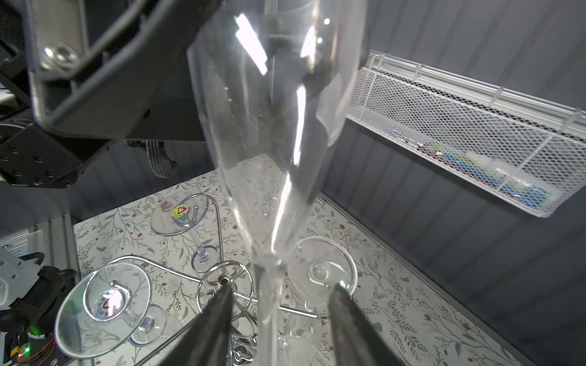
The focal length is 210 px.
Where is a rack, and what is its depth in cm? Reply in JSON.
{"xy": [507, 139], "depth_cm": 32.0}
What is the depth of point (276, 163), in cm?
8.2
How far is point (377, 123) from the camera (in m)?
0.46
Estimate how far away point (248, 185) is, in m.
0.08
